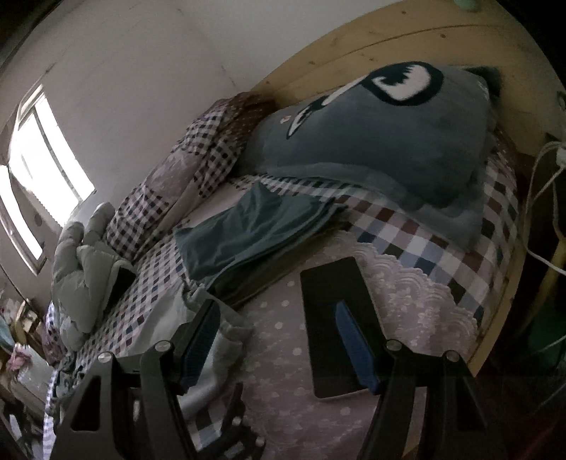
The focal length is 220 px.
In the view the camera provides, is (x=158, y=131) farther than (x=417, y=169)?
Yes

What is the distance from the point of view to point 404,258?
222 millimetres

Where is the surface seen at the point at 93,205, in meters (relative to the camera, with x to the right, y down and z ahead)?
(-1.215, -0.265, 1.024)

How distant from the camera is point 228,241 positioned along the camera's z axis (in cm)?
42.8

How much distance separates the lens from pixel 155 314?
322 mm

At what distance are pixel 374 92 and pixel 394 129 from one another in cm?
8.8

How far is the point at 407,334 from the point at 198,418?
9.65 inches

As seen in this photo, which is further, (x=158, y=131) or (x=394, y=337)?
(x=158, y=131)

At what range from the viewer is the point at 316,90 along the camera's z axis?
2.190ft

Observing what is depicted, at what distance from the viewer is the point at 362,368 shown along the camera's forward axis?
0.242 ft

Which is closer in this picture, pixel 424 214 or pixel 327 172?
pixel 424 214

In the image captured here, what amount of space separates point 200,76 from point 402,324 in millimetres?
1604

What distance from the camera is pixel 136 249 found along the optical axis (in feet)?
2.625

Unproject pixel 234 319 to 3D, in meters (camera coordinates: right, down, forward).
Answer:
(-0.054, 0.089, 0.248)

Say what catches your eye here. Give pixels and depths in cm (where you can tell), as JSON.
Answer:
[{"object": "wooden headboard", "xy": [354, 46]}, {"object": "dark phone", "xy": [325, 301], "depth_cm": 23.2}]

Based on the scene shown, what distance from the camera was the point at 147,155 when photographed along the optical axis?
1.090 meters

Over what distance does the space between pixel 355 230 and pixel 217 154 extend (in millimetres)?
772

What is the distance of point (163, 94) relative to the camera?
3.248 ft
